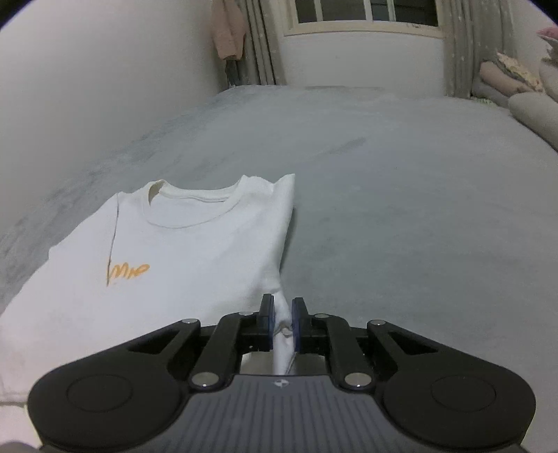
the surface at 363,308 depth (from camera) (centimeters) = 16
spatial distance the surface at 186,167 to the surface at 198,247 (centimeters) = 25
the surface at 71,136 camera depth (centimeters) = 97
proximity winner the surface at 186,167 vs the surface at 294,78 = surface at 186,167
